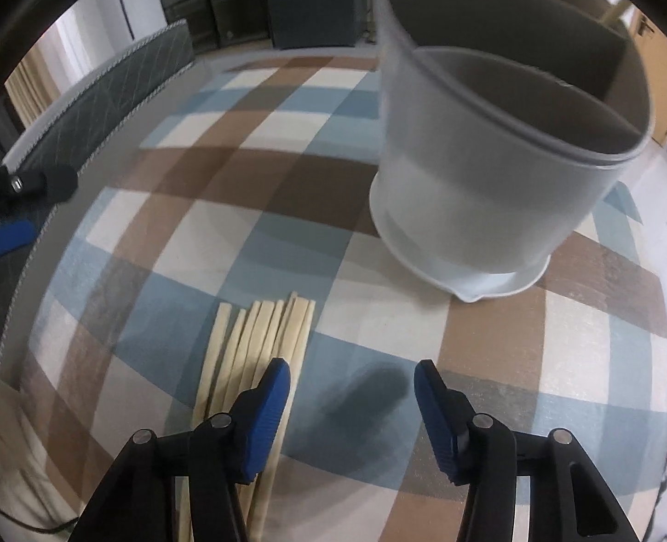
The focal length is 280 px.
Q: I want to know how far the surface at <411, 342> is from the camera. In cm, please. A rough figure will do. Return JSON.
A: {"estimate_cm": 13}
Q: I'm trying to tell which is farther from the camera, the surface at <398, 510> or the surface at <569, 193>. Return JSON.
A: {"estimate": "surface at <398, 510>"}
Q: What's the range from the camera to the surface at <402, 95> (cm)? A rough figure will do. Return JSON.
A: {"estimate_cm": 7}
Q: how far away is the surface at <485, 303> from the camera in this shot
In cm, please. A rough figure will do. Return JSON.
A: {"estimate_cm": 14}
Q: Estimate the camera's range to the surface at <342, 365>. In cm, please. A rough figure will do. Return JSON.
A: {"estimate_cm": 13}
Q: How far is the surface at <307, 176> from me, looking through this camera (cm)? A rough figure will do. Return JSON.
A: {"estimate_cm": 20}
